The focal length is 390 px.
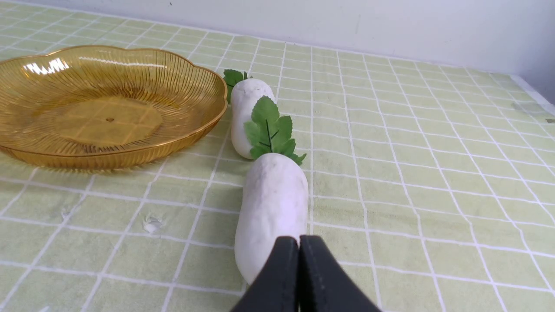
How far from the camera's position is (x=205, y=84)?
1.575 feet

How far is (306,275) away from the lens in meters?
0.094

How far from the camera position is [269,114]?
1.202 feet

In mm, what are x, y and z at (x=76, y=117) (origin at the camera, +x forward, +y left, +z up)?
(425, 212, 40)

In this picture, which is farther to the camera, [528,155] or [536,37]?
[536,37]

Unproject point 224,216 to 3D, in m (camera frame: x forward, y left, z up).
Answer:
(0.329, 0.044, -0.051)

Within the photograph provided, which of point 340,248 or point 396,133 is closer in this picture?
point 340,248

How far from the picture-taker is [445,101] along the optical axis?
599mm

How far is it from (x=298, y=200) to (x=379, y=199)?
120 mm

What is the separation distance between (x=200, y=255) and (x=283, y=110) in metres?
0.258

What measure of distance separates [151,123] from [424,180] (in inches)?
11.82

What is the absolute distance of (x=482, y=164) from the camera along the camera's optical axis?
0.458 meters

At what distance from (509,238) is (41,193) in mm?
403

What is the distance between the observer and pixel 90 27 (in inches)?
26.36

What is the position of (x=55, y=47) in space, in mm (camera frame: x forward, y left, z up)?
(586, 323, 158)

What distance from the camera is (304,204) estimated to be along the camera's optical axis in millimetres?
294

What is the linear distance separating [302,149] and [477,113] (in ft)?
1.017

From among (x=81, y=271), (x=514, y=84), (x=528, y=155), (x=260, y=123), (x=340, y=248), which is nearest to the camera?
(x=81, y=271)

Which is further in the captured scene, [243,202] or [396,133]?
[396,133]

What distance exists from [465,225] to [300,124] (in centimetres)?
21.3

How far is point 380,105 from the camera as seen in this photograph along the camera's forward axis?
1.826 ft

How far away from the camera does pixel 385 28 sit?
2.390 ft

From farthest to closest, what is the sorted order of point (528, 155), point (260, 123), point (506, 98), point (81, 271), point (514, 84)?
point (514, 84) > point (506, 98) > point (528, 155) > point (260, 123) > point (81, 271)
